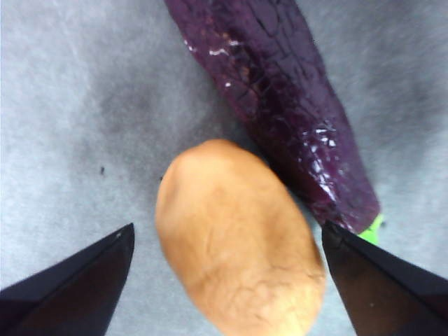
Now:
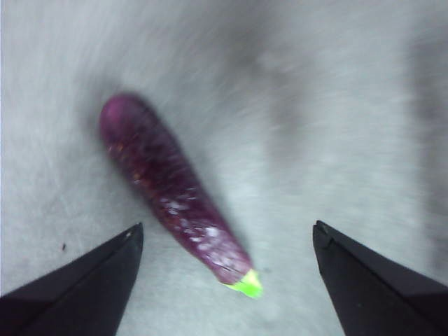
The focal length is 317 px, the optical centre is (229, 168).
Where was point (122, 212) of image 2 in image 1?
[175, 128]
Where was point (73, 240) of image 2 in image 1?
[113, 162]
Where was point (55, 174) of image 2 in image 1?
[83, 70]
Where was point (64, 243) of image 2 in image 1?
[102, 166]
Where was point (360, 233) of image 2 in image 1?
out of view
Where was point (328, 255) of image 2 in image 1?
on the gripper
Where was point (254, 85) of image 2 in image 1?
out of view
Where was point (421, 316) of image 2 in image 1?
on the gripper
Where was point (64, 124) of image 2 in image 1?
out of view
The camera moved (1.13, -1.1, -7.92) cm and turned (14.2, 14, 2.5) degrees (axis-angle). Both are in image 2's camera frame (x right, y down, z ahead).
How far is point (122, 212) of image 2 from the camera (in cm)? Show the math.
Match in image 1: (175, 128)
Lens distortion: small
Without the rotation = (175, 128) rotated by (-14.2, -14, -2.5) degrees = (90, 212)
Disparity in x = 90 - 122 = -32 px
Pixels from centre = 90 - 229 = -139 px
Depth = (focal length · move right - pixels from centre · move ahead) / disparity = (317 · 1.13 - (-139) · (-7.92)) / (-32) = (358.21 - 1100.88) / (-32) = -742.67 / (-32) = 23.2 cm
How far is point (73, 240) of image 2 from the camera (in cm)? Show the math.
Match in image 1: (113, 162)
Lens distortion: small
Without the rotation = (113, 162) rotated by (-14.2, -14, -2.5) degrees = (10, 255)
Disparity in x = 10 - 73 = -63 px
Pixels from centre = 10 - 229 = -219 px
Depth = (focal length · move right - pixels from centre · move ahead) / disparity = (317 · 1.13 - (-219) · (-7.92)) / (-63) = (358.21 - 1734.48) / (-63) = -1376.27 / (-63) = 21.8 cm
